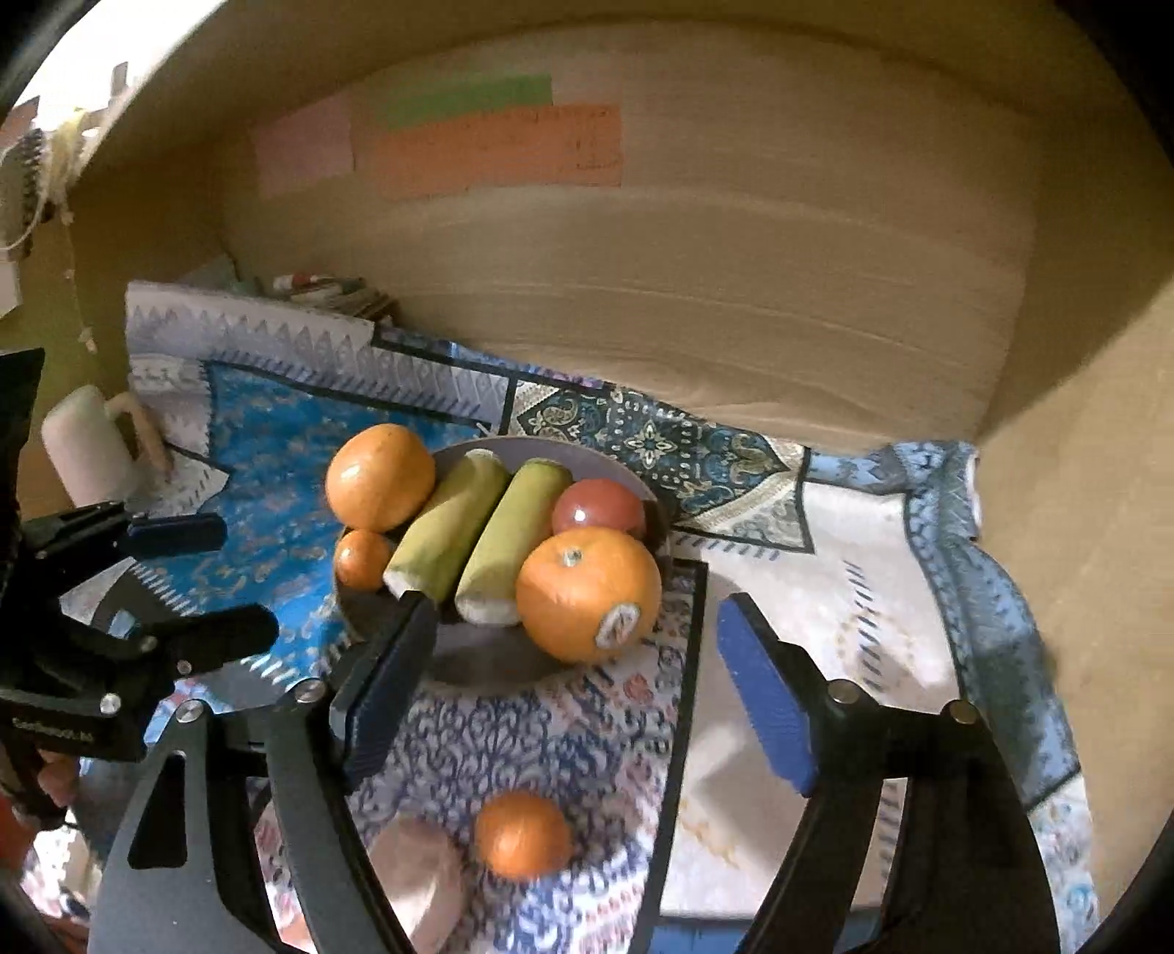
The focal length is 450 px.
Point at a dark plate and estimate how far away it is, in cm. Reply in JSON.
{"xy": [580, 452], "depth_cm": 31.3}
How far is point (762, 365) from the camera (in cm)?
30.8
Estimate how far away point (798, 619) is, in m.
0.223
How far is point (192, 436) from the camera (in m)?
0.309
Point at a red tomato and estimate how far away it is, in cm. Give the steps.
Pixel: (599, 507)
Endpoints: (555, 504), (645, 510)
Apparent span = sqrt((645 - 555)**2 + (510 - 504)**2) = 90 px
Physical span ~ 4.7 cm
Distance = focal length * physical span / apparent span = 450 * 4.7 / 90 = 23.5 cm
